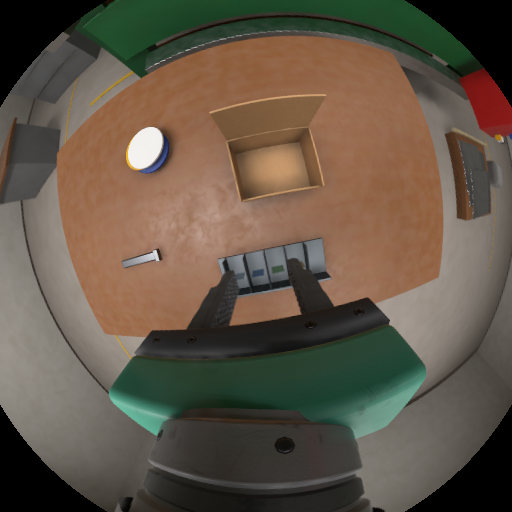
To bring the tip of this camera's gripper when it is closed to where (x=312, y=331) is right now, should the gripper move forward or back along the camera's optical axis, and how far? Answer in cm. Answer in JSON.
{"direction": "back", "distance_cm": 12.5}

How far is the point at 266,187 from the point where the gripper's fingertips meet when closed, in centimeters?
29.1

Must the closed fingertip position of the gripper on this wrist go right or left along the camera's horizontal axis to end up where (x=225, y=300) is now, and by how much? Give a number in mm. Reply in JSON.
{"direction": "left", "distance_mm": 31}

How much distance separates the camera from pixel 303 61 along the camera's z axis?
28.6 centimetres

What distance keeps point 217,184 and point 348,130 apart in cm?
38.6

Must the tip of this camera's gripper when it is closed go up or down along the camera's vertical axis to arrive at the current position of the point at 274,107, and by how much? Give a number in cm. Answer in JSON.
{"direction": "up", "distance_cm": 23.5}

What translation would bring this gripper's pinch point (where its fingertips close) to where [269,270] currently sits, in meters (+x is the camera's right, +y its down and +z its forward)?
(0.028, 0.018, 0.279)

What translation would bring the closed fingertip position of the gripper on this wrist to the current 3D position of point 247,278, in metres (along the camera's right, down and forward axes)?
(-0.027, 0.034, 0.243)

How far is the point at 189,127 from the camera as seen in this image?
0.369m

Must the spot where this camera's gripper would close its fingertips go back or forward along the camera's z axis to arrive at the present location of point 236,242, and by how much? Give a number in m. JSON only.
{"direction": "forward", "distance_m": 0.270}

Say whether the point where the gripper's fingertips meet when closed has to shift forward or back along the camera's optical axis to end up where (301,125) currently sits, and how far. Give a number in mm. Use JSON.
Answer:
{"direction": "forward", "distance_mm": 87}

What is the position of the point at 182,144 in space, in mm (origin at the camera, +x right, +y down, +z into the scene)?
(-196, -298, 384)

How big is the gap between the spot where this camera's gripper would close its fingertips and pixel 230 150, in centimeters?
26.9

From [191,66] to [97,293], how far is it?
922 mm

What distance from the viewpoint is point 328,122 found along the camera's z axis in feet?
1.149

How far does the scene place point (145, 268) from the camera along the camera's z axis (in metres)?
0.490

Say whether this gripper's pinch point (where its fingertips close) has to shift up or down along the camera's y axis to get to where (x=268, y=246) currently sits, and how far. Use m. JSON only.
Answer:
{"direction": "up", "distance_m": 0.044}

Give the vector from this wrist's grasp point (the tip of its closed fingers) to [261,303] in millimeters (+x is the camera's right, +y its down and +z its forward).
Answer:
(9, 117, 317)

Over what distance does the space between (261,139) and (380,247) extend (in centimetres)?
43.5

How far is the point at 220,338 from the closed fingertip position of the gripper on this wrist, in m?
0.120
